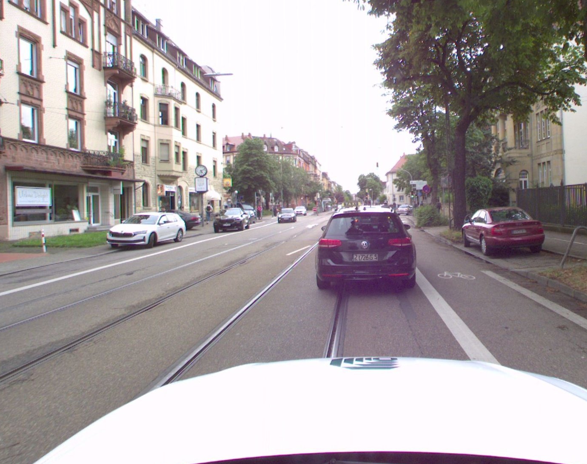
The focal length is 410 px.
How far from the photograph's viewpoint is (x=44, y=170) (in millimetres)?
23737

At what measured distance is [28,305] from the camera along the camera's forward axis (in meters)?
7.58

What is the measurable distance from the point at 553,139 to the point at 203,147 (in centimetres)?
3570

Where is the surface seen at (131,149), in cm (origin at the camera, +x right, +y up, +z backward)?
(-1209, 640, -3375)

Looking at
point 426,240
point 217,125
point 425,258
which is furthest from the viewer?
point 217,125

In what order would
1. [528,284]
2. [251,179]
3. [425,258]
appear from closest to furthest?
[528,284] → [425,258] → [251,179]

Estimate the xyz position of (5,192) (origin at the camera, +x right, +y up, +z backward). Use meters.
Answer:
(-13.78, 2.04, -22.71)

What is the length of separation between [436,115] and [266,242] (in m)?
13.4

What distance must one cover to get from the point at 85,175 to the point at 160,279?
66.7 ft

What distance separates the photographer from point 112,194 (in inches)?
1244

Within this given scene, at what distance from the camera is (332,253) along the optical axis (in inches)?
264

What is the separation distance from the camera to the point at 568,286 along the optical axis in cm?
653

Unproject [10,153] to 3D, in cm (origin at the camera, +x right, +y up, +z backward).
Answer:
(-1381, 399, -2297)

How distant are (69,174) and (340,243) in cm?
2422

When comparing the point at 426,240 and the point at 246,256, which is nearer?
the point at 246,256

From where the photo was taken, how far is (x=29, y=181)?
2516 centimetres

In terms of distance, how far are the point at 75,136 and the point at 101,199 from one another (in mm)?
4627

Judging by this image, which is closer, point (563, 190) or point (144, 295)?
point (144, 295)

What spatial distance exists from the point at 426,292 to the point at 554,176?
27.6 meters

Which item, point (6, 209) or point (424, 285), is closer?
point (424, 285)

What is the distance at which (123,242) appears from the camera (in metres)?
18.2

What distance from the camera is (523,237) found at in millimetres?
10840

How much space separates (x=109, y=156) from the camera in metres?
31.4
